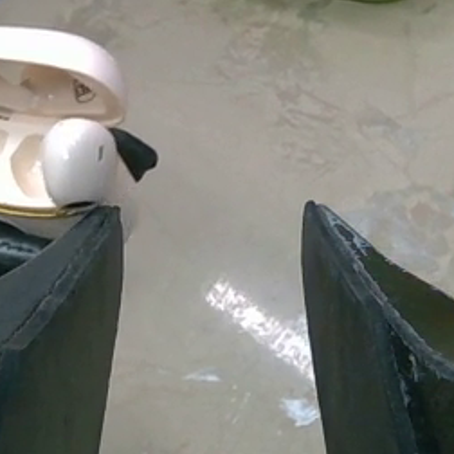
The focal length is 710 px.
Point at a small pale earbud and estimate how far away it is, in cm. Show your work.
Pixel: (78, 154)
Opposite edges: (79, 119), (79, 206)
Apparent size = 206 - 119 = 87 px
Actual size ~ 1.8 cm
Depth = focal length * actual size / apparent size = 710 * 1.8 / 87 = 14.7 cm
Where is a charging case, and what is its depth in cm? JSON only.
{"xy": [29, 78], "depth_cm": 15.8}
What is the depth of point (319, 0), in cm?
64.1
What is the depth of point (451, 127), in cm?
52.3
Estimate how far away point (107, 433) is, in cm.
46.4
